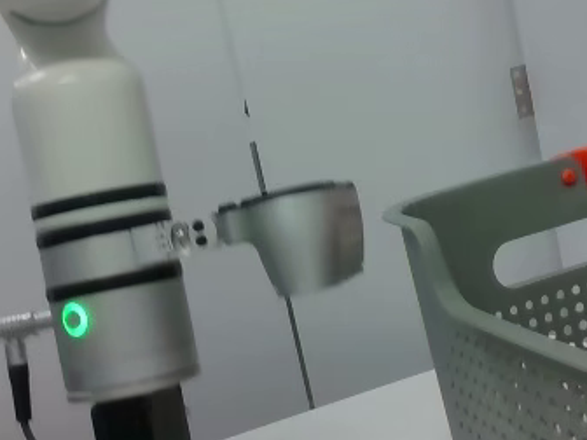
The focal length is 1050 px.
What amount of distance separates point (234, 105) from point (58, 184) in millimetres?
460

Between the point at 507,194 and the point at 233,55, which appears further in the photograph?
the point at 233,55

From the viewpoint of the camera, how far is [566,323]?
607 millimetres

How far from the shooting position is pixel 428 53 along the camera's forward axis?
3.088ft

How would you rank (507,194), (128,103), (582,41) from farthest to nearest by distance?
(582,41), (507,194), (128,103)

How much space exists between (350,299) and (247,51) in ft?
0.800

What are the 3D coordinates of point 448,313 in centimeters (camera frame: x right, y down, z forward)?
(7.0, 4.2, 48.2)

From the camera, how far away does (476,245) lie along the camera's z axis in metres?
0.583

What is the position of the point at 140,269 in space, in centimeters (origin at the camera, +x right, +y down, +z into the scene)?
(-7.0, 2.3, 48.2)

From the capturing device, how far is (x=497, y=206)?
1.927 ft

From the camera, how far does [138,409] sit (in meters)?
0.494

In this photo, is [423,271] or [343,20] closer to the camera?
[423,271]

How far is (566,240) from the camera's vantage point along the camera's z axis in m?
0.944

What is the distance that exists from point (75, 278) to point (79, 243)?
0.053 ft

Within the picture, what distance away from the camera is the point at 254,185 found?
94.3cm

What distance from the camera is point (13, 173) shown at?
35.92 inches

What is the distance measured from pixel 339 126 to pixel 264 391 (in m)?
0.251

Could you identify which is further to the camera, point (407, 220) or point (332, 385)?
point (332, 385)

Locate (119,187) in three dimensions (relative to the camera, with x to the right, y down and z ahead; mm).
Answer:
(-80, -15, 484)

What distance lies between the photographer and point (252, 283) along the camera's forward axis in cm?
95.6

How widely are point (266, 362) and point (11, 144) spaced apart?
29.9 cm

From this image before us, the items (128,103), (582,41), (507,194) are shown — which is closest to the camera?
(128,103)

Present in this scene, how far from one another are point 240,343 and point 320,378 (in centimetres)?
8.2
